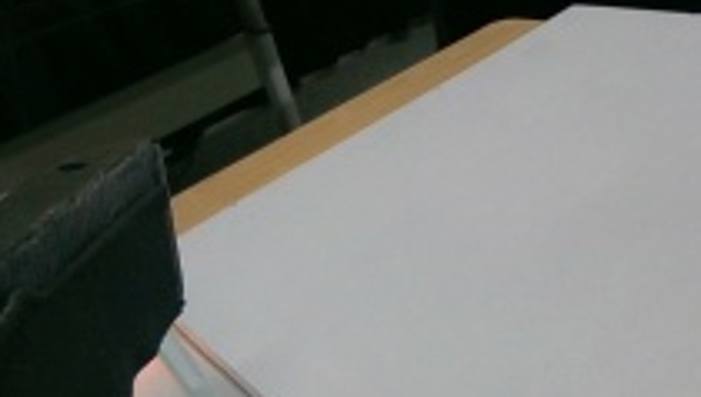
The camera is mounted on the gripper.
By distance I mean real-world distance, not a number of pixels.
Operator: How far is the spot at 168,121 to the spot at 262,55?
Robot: It's about 0.9 feet.
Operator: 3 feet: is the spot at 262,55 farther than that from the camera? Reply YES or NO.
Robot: YES.
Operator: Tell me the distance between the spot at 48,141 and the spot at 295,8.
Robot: About 3.4 feet.
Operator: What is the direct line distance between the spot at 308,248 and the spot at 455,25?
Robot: It's about 4.1 feet.
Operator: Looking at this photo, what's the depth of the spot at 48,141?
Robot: Roughly 5.7 feet.
